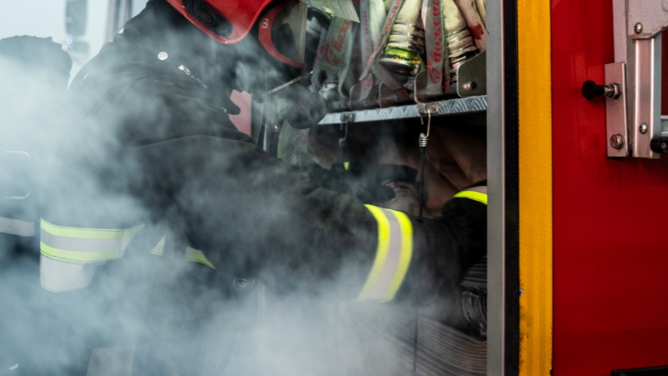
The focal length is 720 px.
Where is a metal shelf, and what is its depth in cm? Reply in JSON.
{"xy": [408, 111], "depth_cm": 126.4}
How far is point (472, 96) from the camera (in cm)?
105.2
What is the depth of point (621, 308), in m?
0.793
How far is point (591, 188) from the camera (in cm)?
78.8
